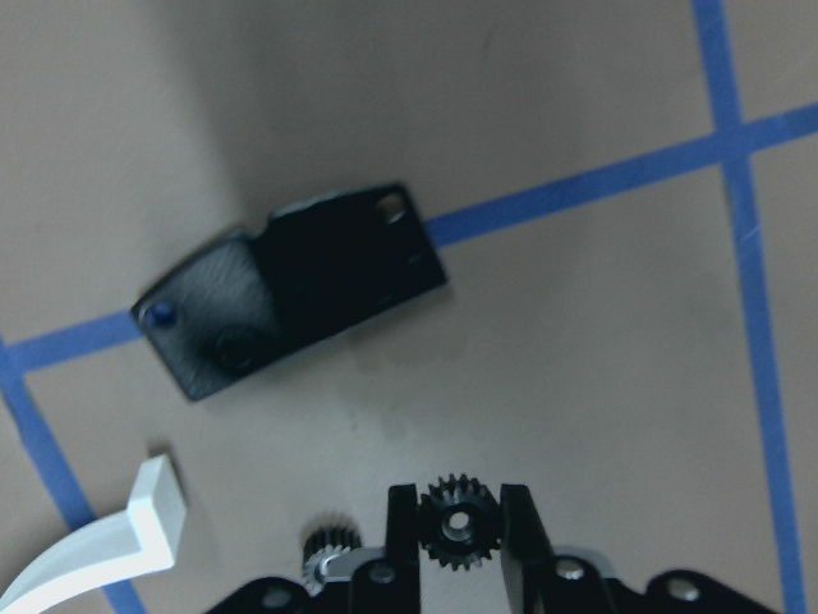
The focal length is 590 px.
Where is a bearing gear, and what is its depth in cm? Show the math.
Location: (458, 514)
Endpoints: (419, 522), (501, 522)
Apparent size = 501 − 419 = 82 px
True size ≈ 1.9 cm
Distance = focal length × true size ÷ apparent size = 590 × 1.9 ÷ 82 = 13.7 cm
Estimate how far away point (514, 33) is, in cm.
17.6
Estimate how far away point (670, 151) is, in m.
0.191
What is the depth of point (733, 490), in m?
0.228
